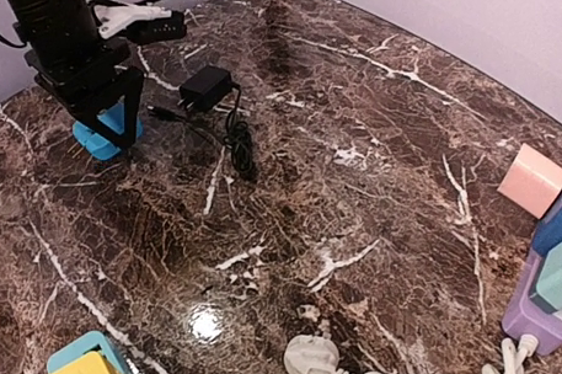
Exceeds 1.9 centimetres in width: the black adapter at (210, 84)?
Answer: Yes.
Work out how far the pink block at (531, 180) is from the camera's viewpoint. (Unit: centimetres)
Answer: Roughly 25.0 centimetres.
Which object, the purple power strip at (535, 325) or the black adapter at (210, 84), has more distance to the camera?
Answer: The black adapter.
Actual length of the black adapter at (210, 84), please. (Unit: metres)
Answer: Roughly 0.063 metres.
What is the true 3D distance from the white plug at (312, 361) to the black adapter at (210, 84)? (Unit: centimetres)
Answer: Roughly 30.5 centimetres.
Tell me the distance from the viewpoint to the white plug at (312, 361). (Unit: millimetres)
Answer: Roughly 240 millimetres.
